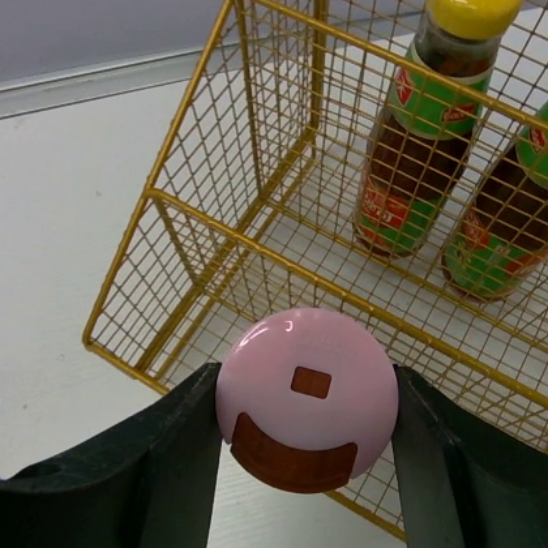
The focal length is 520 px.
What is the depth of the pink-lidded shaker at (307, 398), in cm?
13.3
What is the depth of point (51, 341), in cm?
35.8
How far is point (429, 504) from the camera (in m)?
0.097
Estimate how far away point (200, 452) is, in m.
0.119
